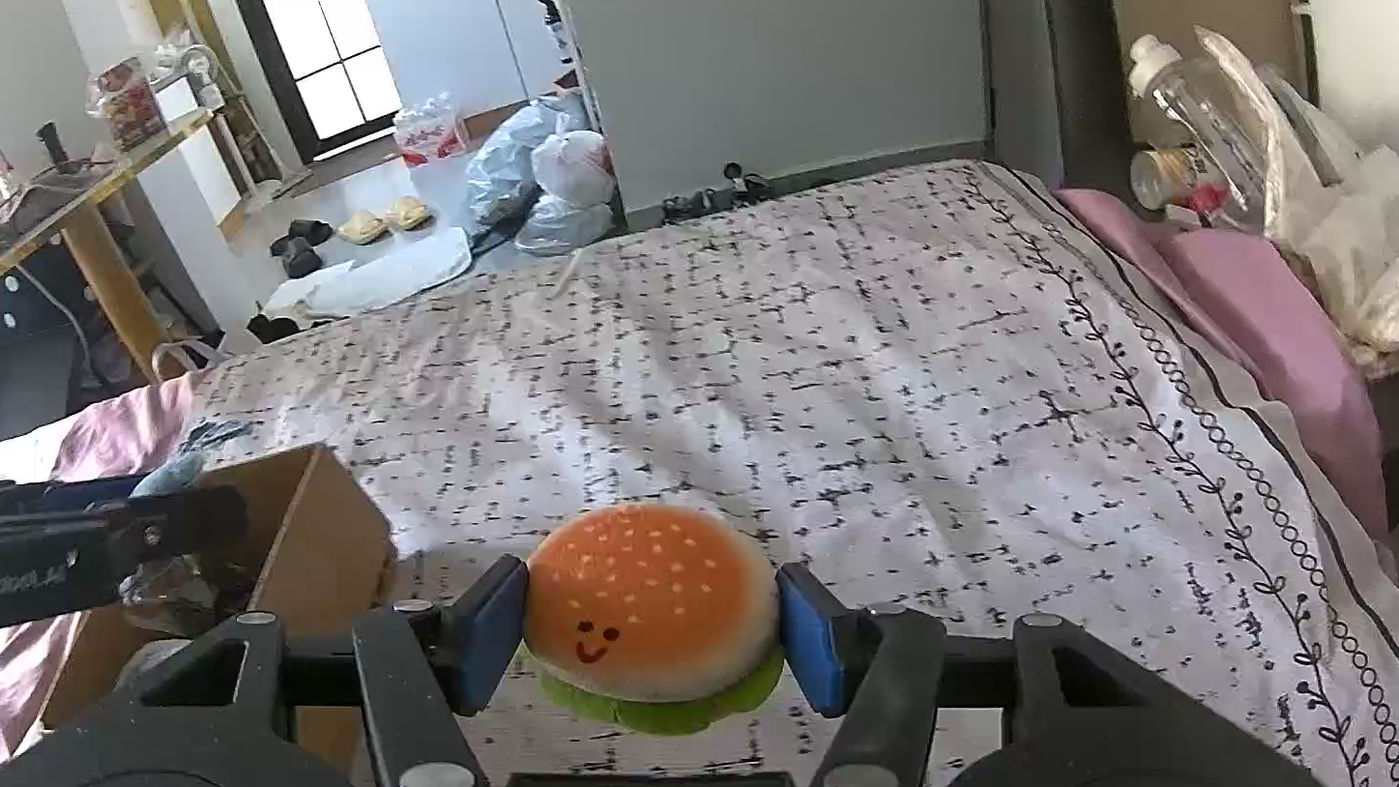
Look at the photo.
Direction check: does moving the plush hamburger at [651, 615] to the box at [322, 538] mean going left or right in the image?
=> left
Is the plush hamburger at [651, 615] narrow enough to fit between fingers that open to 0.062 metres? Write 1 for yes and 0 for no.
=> 1
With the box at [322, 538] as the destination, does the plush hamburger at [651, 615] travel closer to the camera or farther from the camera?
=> farther
